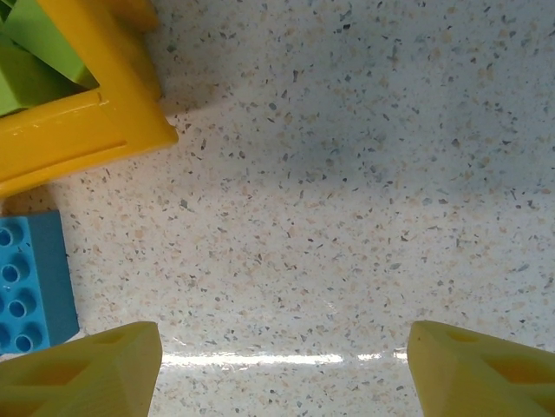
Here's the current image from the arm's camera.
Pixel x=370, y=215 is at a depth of 147 millimeters.
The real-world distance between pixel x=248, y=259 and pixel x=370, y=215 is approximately 58 millimeters.
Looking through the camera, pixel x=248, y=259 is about 156 millimeters away.
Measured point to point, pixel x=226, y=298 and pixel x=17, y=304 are 93 millimeters apart.
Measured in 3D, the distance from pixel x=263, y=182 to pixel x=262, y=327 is 68 millimeters.
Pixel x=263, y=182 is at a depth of 150 millimeters.
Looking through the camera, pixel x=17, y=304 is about 151 millimeters away.
